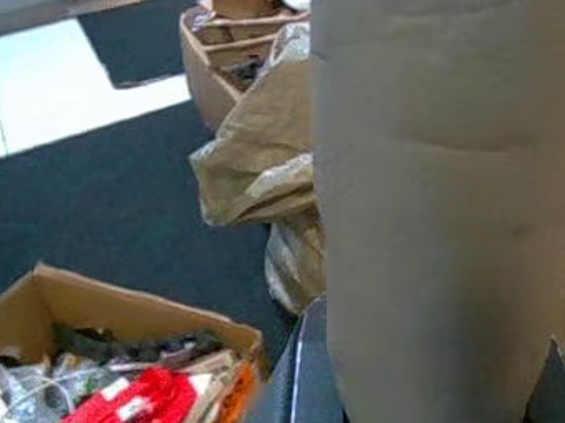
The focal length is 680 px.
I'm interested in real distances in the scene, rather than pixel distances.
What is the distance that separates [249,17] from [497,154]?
54.08 inches

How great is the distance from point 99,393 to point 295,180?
0.421 m

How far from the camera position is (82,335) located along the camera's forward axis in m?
1.166

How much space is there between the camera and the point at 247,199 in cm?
99.0

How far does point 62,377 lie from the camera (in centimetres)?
108.9

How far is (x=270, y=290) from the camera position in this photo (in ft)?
4.225

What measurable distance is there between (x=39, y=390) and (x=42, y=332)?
17.4 cm

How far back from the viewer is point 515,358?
0.063 metres

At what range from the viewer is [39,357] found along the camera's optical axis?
1213 mm

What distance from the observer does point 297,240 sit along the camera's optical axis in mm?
1073

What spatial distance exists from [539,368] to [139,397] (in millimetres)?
963

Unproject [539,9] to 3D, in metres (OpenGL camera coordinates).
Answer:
(0.019, 0.015, -0.050)

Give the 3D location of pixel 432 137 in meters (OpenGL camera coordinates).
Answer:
(0.013, 0.007, -0.060)

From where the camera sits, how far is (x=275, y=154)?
101.6 cm

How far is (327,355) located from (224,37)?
4.524ft

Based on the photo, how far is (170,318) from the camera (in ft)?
3.480

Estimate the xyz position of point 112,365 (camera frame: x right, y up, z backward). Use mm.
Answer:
(-254, -233, -1050)

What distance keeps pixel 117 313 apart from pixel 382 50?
1.117 m
